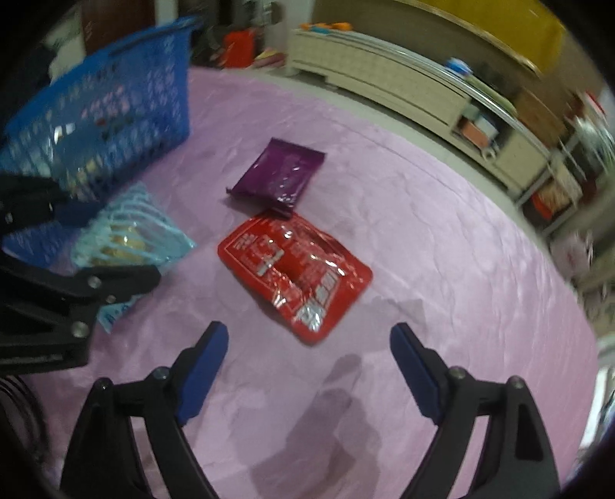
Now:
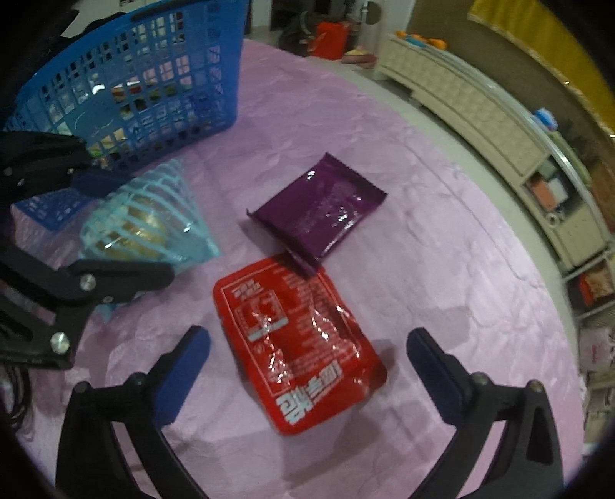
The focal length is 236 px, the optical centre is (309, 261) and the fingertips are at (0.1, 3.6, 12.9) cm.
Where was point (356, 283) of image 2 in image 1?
[324, 216]
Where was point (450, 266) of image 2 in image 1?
[391, 192]
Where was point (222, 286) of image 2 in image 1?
[224, 246]
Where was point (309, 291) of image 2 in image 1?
[292, 228]
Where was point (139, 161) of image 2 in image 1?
[118, 181]
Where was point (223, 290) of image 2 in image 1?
[226, 248]
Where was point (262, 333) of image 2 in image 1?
[267, 266]
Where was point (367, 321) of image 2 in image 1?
[342, 239]
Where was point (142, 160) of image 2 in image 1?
[120, 180]
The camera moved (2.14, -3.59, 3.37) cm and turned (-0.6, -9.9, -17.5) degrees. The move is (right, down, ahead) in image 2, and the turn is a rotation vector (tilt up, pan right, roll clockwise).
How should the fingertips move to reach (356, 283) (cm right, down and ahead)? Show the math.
Same point in image 1: (324, 216)
Lens distortion: small
Corrected for the turn = (324, 216) rotated by (0.6, 9.9, 17.5) degrees = (379, 225)
Parallax in y = 225 − 283 = -58 px
Pixels from centre = 225 − 261 = -36 px
Depth = (focal length × move down − pixels from centre × move ahead) ÷ parallax = (236 × (-3.59) − (-36) × 3.37) ÷ (-58) = (-847.24 − (-121.32)) ÷ (-58) = -725.92 ÷ (-58) = 12.5 cm
Right of the camera = (x − centre x) × depth ÷ focal length = (356 − 309) × 12.5 ÷ 236 = 2.5 cm
Down from the camera = (y − centre y) × depth ÷ focal length = (283 − 261) × 12.5 ÷ 236 = 1.2 cm
From the fingertips = (right, down, depth) − fingertips = (2.5, 1.2, 12.5) − (0.1, 3.6, 12.9) = (2.4, -2.4, -0.4) cm
Between the fingers? no
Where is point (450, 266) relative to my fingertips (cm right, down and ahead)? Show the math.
Same point in image 1: (391, 192)
Lens distortion: too large to triangulate
Depth ≈ 13.5 cm
Right of the camera ≈ 9.3 cm
Down from the camera ≈ 0.4 cm
From the fingertips = (right, down, depth) − fingertips = (9.3, 0.4, 13.5) − (0.1, 3.6, 12.9) = (9.2, -3.2, 0.6) cm
Between the fingers? no
